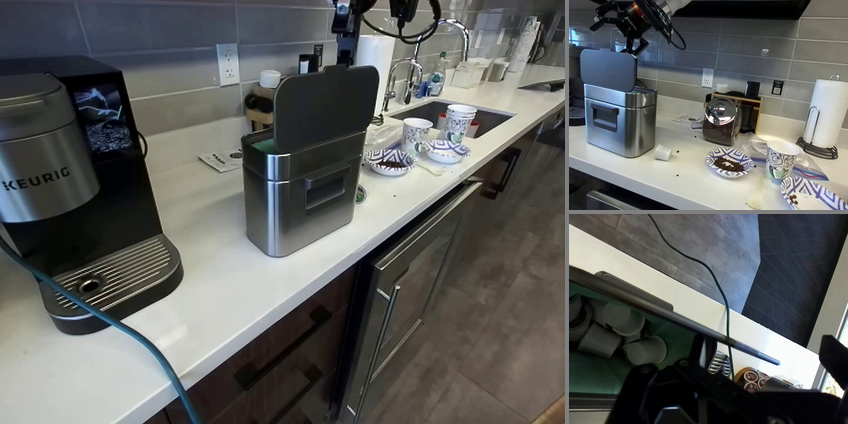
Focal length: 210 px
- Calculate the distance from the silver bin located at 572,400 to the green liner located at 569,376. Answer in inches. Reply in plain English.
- Straight-line distance, the silver bin located at 572,400 to the green liner located at 569,376: 1.8 in.
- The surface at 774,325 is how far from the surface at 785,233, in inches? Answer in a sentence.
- The estimated distance from the surface at 774,325 to the surface at 785,233 is 44.3 in.
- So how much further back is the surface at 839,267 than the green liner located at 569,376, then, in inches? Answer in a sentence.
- In this image, the surface at 839,267 is behind the green liner located at 569,376 by roughly 129.2 in.
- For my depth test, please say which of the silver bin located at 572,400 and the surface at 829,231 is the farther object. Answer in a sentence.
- For the silver bin located at 572,400 versus the surface at 829,231, the deeper object is the surface at 829,231.
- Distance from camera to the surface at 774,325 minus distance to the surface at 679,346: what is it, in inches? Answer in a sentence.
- Compared with the surface at 679,346, the surface at 774,325 is farther from the lens by 94.1 in.
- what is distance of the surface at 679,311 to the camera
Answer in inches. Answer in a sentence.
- The distance from the camera to the surface at 679,311 is 20.9 in.
